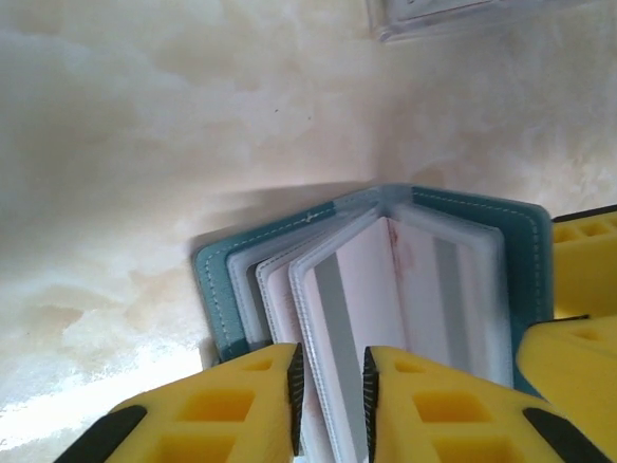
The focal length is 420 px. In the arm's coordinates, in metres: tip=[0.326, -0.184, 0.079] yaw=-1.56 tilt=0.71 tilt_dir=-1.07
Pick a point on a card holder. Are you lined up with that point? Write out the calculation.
Card holder: pixel (243, 273)
Spot straight below the gripper: (233, 296)
Error right in the picture: about 0.004 m
Error up in the picture: about 0.008 m
Picture right, in the arm's axes = (cos(yaw), sin(yaw)) = (cos(-1.56), sin(-1.56)) = (0.011, -1.000)
Picture up, in the arm's axes = (-sin(yaw), cos(yaw)) = (1.000, 0.011)
Move = error right * picture right + error up * picture up = 0.004 * (0.011, -1.000) + 0.008 * (1.000, 0.011) = (0.008, -0.004) m
Goal = tip + move = (0.326, -0.184) + (0.008, -0.004) = (0.334, -0.188) m
Length of the move = sqrt(0.008^2 + (-0.004)^2) = 0.009 m
Lined up (within 0.02 m)? 0.009 < 0.02, so yes
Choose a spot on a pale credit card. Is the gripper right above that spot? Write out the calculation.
Pale credit card: pixel (370, 283)
Spot straight below the gripper: (233, 296)
Error right in the picture: about 0.052 m
Error up in the picture: about -0.003 m
Picture right, in the arm's axes = (cos(yaw), sin(yaw)) = (cos(-1.56), sin(-1.56)) = (0.011, -1.000)
Picture up, in the arm's axes = (-sin(yaw), cos(yaw)) = (1.000, 0.011)
Move = error right * picture right + error up * picture up = 0.052 * (0.011, -1.000) + (-0.003) * (1.000, 0.011) = (-0.002, -0.052) m
Goal = tip + move = (0.326, -0.184) + (-0.002, -0.052) = (0.324, -0.236) m
Length of the move = sqrt((-0.002)^2 + (-0.052)^2) = 0.052 m
Lined up (within 0.02 m)? 0.052 >= 0.02, so no
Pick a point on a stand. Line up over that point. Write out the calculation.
Stand: pixel (486, 3)
Spot straight below the gripper: (233, 296)
Error right in the picture: about 0.088 m
Error up in the picture: about 0.102 m
Picture right, in the arm's axes = (cos(yaw), sin(yaw)) = (cos(-1.56), sin(-1.56)) = (0.011, -1.000)
Picture up, in the arm's axes = (-sin(yaw), cos(yaw)) = (1.000, 0.011)
Move = error right * picture right + error up * picture up = 0.088 * (0.011, -1.000) + 0.102 * (1.000, 0.011) = (0.103, -0.087) m
Goal = tip + move = (0.326, -0.184) + (0.103, -0.087) = (0.429, -0.271) m
Length of the move = sqrt(0.103^2 + (-0.087)^2) = 0.135 m
Already lined up (within 0.02 m)? 0.135 >= 0.02, so no
